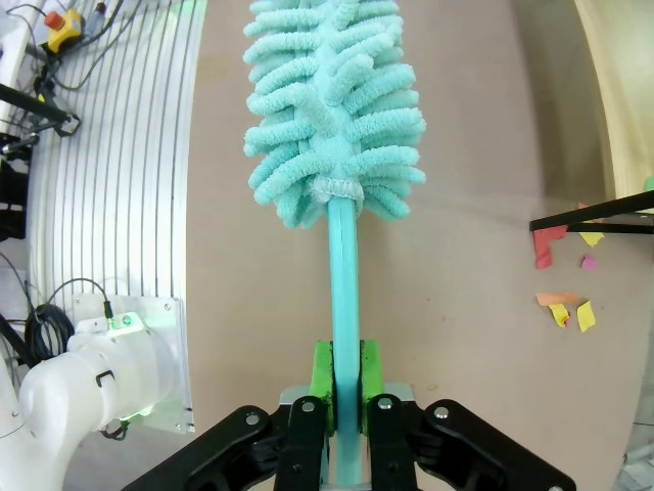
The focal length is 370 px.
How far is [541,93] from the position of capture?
330 millimetres

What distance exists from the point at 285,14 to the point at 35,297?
0.861 m

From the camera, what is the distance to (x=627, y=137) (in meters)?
0.204

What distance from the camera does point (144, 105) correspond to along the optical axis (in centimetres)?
60.7

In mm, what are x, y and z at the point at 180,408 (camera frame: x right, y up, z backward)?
(-224, -251, -553)

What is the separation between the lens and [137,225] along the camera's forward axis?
62.1 cm

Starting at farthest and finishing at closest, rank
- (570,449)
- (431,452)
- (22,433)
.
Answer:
(570,449), (22,433), (431,452)

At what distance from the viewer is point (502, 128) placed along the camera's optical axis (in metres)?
0.344

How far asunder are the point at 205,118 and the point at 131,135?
28.7 centimetres

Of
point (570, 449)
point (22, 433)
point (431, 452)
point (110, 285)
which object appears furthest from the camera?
point (110, 285)

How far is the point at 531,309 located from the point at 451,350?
0.312 ft

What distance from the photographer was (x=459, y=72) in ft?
1.161

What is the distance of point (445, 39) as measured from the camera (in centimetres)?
35.6

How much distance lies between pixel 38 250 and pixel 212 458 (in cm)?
85.2

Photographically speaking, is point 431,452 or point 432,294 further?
point 432,294

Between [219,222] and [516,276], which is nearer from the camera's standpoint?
[516,276]

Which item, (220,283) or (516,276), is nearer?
(516,276)

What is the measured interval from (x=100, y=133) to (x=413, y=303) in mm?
661

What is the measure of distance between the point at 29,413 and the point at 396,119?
439mm

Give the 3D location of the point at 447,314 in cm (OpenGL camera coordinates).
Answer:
(13.3, -6.0, -36.1)

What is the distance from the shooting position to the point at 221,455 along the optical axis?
0.274 ft

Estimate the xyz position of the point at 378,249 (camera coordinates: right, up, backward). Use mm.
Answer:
(64, 7, -380)

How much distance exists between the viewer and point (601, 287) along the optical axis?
31.4cm
